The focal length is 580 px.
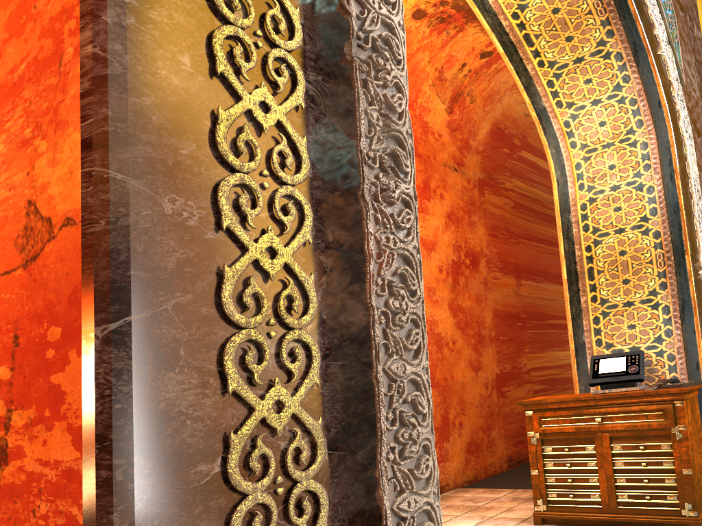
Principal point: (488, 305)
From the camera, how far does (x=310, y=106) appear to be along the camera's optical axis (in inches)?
58.7

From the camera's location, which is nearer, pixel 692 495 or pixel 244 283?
pixel 244 283

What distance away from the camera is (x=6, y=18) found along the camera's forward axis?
4.28 ft

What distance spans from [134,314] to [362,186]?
614mm

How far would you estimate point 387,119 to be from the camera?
5.21 feet

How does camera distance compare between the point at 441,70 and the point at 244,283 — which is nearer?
the point at 244,283

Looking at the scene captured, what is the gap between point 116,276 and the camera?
104cm

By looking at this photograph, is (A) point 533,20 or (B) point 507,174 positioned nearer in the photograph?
(A) point 533,20

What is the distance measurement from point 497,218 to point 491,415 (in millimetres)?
2877

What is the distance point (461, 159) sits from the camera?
26.2ft

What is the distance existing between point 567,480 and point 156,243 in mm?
4198

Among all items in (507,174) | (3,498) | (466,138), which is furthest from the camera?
(507,174)

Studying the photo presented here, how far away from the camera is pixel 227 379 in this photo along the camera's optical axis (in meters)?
1.18

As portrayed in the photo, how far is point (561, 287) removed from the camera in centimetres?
1015

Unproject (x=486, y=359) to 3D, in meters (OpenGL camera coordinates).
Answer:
(-0.06, -0.73, -7.84)

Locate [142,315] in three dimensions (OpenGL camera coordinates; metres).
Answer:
(-0.64, -0.02, -1.07)

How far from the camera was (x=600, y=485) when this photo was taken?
4617 mm

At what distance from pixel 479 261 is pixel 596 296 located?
3129mm

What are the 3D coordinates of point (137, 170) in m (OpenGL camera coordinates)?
(-0.67, 0.25, -1.10)

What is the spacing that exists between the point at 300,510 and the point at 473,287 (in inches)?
259

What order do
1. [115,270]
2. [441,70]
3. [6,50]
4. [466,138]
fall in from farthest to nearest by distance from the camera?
[466,138]
[441,70]
[6,50]
[115,270]

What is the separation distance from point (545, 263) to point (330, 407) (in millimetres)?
8505

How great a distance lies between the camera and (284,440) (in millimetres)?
1285
